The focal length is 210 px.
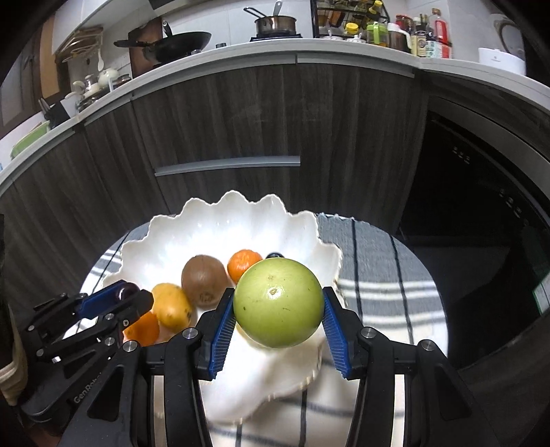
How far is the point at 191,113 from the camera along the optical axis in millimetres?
566

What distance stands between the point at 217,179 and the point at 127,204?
1.806 ft

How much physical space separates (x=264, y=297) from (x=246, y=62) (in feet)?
2.10

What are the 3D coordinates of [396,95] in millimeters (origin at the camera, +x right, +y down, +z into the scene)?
(352, -420, 452)

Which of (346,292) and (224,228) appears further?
(224,228)

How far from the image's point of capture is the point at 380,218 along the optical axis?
779 millimetres

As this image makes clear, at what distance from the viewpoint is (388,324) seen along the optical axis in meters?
0.21

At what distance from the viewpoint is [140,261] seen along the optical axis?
0.25 meters

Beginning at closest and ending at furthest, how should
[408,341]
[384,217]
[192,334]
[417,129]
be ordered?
[192,334]
[408,341]
[417,129]
[384,217]

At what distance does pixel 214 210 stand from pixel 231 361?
0.20 m

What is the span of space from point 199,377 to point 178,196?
0.87 metres

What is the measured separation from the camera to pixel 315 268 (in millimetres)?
227

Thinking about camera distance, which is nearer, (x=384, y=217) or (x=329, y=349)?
(x=329, y=349)

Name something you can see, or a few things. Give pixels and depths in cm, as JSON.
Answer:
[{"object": "green apple", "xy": [278, 303], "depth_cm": 8.8}, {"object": "brown kiwi", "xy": [204, 277], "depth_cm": 21.5}, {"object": "white scalloped bowl", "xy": [220, 227], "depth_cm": 30.0}]

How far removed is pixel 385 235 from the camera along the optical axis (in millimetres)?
313

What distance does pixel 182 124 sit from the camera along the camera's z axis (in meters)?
0.59

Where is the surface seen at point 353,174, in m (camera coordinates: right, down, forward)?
(0.256, -0.215, 0.668)

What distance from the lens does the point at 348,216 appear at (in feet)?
2.60
